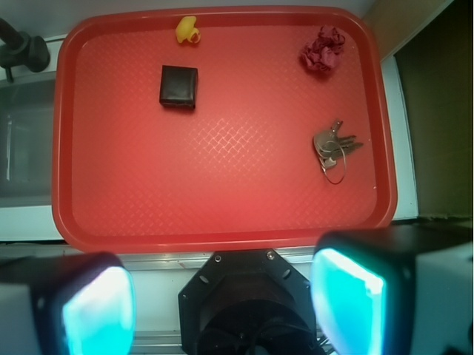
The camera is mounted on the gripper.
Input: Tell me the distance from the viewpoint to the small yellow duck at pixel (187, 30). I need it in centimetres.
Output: 29.6
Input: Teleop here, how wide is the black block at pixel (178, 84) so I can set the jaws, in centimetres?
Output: 4.1
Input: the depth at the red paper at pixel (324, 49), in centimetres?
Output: 27.5
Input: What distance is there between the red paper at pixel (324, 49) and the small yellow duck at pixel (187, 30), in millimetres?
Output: 167
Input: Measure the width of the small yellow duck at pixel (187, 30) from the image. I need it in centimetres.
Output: 2.7
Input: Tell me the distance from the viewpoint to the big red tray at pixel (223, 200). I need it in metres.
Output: 0.295
